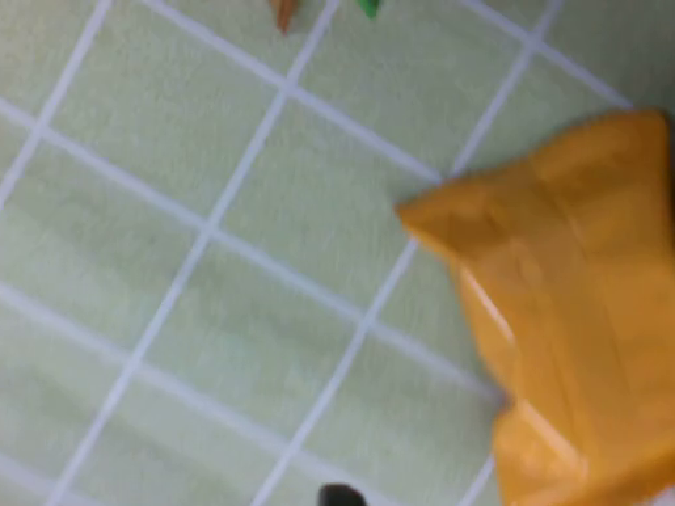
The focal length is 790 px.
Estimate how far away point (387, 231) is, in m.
0.207
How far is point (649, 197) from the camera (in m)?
0.192
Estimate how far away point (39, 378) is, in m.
0.207
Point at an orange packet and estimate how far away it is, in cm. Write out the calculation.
Location: (570, 341)
Opposite edges: (529, 154), (647, 499)
Size in the image = √((647 − 529)² + (499 − 154)²) = 365 px
Physical size ≈ 9.0 cm
Distance = focal length × physical size / size in the image = 790 × 9.0 / 365 = 19.5 cm
